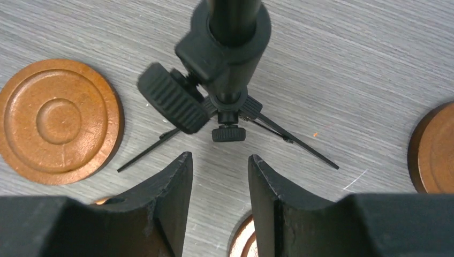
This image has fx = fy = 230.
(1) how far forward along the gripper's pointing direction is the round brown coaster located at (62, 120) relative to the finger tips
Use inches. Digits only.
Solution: 2.2
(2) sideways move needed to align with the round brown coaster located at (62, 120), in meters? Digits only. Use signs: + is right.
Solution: -0.140
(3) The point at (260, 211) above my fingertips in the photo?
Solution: no
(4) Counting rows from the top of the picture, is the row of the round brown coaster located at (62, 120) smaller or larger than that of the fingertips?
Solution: smaller
